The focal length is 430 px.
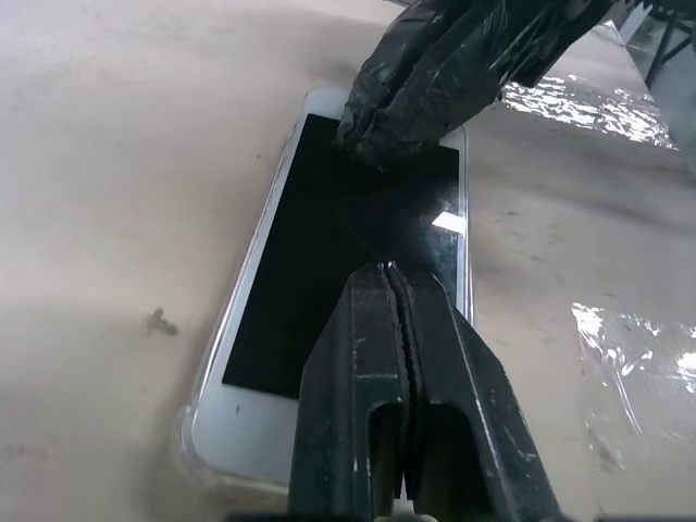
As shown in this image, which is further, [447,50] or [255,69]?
[255,69]

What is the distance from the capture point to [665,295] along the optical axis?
0.397 feet

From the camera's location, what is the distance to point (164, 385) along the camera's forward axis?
84 mm

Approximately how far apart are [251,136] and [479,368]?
0.095m

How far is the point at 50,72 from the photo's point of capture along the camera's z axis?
13.0 centimetres

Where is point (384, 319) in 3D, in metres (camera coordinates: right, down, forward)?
(0.006, 0.009, 0.072)

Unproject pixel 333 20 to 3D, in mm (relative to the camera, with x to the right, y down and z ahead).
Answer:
(-6, -103, 180)

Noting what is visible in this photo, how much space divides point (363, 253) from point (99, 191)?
69 millimetres

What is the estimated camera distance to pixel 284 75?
0.148 m

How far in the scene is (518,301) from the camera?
11.2 centimetres

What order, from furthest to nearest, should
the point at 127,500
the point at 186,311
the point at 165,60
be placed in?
the point at 165,60, the point at 186,311, the point at 127,500

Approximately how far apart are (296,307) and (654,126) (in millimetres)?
183

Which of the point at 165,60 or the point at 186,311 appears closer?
the point at 186,311

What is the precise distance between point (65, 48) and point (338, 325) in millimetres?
136

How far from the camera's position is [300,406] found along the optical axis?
0.068 meters

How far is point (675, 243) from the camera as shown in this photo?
0.135 metres

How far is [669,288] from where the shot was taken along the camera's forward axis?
0.403 feet
